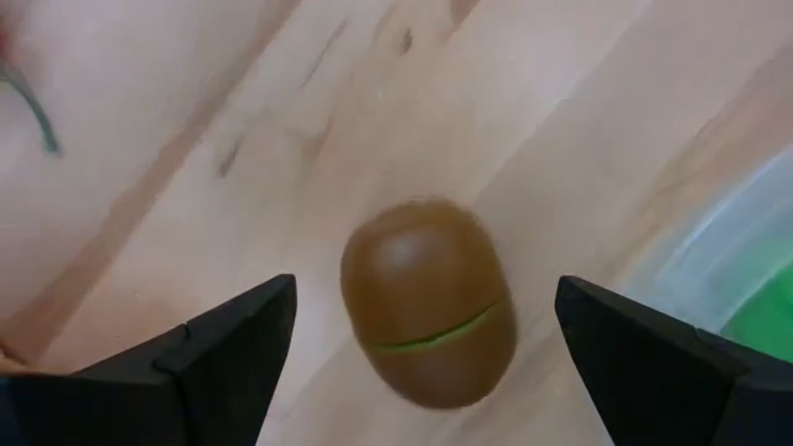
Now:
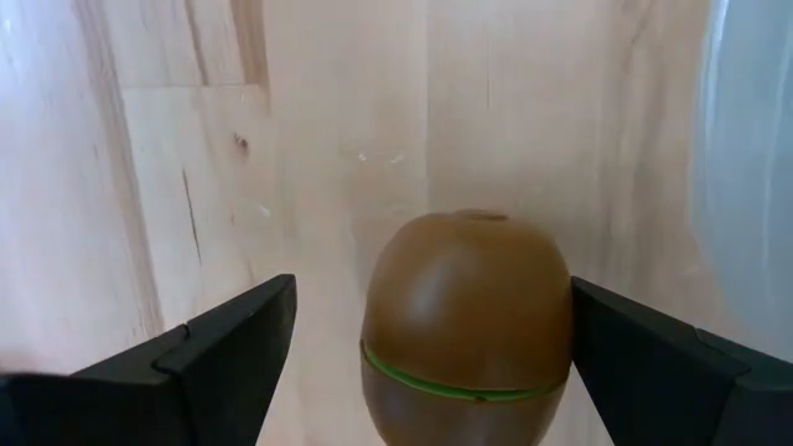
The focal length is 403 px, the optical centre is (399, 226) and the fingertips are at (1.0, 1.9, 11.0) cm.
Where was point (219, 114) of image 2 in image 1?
[412, 9]
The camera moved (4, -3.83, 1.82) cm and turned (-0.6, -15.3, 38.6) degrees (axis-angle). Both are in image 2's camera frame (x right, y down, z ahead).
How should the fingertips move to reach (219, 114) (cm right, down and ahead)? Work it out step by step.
In image 1: (412, 9)
Lens distortion: small
With the camera's turn undone = (412, 9) rotated by (0.6, 15.3, -38.6) degrees = (372, 9)
Parallax in x = 372 − 219 = 153 px
Pixels from centre = 372 − 399 = -27 px
Depth = (focal length × move right − pixels from centre × move ahead) ÷ parallax = (403 × 4 − (-27) × 1.82) ÷ 153 = (1612 − (-49.14)) ÷ 153 = 1661.14 ÷ 153 = 10.9 cm
Right of the camera = (x − centre x) × depth ÷ focal length = (219 − 399) × 10.9 ÷ 403 = -4.9 cm
Down from the camera = (y − centre y) × depth ÷ focal length = (114 − 226) × 10.9 ÷ 403 = -3.0 cm
From the fingertips = (right, down, depth) − fingertips = (-4.9, -3.0, 10.9) − (1.0, 1.9, 11.0) = (-5.9, -4.9, -0.1) cm
Between the fingers? no
